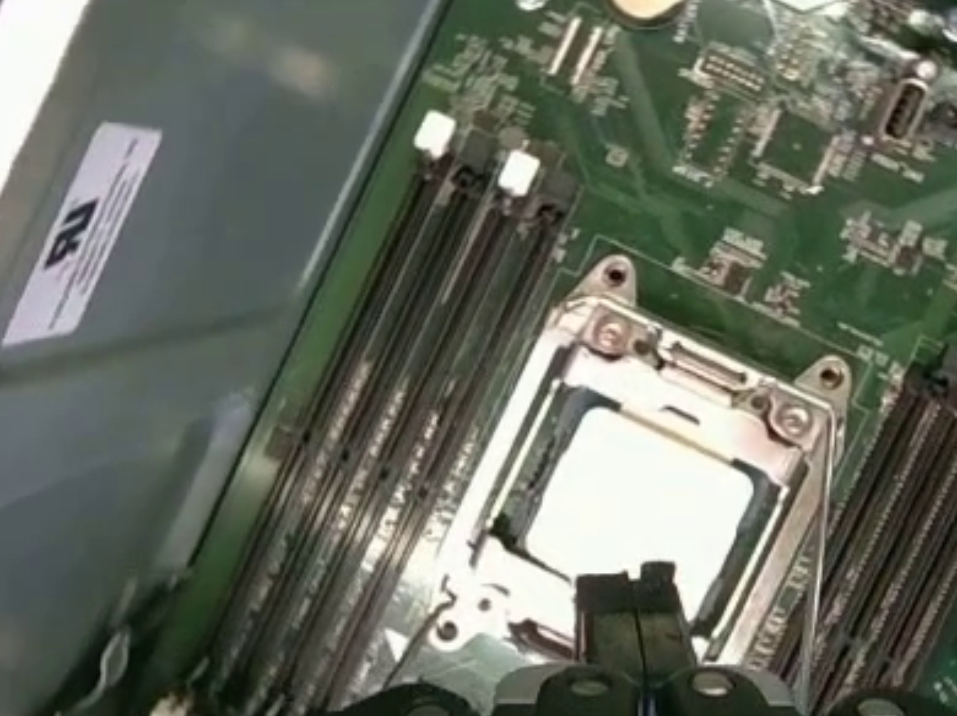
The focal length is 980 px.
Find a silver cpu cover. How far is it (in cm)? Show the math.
Position in the image: (646, 447)
Edges: (495, 439), (791, 564)
Size in pixels = sqrt((791 - 495)**2 + (564 - 439)**2) = 321 px
Real size ~ 7.5 cm
Depth = focal length * real size / size in pixels = 980 * 7.5 / 321 = 22.9 cm
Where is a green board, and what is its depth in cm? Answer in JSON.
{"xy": [793, 234], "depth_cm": 22.9}
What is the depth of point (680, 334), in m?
0.224
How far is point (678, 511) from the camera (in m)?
0.221
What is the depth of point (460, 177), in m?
0.219
